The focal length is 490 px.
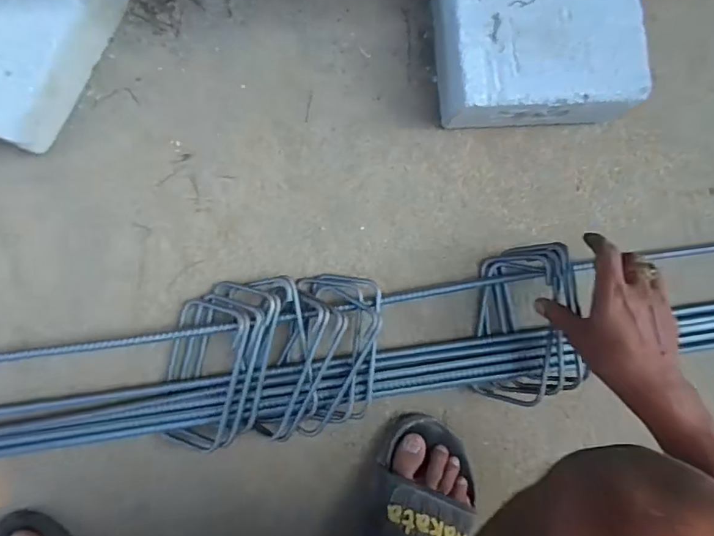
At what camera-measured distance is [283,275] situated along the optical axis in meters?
0.523

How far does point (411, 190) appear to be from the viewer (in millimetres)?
539

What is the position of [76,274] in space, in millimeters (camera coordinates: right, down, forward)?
(-289, 6, 498)

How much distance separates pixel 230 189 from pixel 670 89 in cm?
53.1

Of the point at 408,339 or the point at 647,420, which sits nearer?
the point at 647,420

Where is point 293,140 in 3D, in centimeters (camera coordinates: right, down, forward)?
(-7.0, -13.8, 52.5)

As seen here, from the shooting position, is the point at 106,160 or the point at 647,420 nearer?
the point at 647,420

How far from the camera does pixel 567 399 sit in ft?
1.814

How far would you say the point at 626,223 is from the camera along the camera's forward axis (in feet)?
1.861

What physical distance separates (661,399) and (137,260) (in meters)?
0.490

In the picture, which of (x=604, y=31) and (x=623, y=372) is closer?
(x=623, y=372)

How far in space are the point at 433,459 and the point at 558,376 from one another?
0.152 m

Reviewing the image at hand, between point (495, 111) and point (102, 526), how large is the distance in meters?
0.572

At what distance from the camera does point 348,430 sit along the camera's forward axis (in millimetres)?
532

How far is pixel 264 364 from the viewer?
1.608ft

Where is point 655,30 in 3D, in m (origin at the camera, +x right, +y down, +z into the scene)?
(0.358, -0.285, 0.591)

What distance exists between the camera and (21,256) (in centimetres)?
49.2

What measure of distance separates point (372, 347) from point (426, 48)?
33.2cm

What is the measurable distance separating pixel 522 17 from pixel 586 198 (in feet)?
0.699

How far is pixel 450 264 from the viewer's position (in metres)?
0.546

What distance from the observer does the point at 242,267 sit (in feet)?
1.708
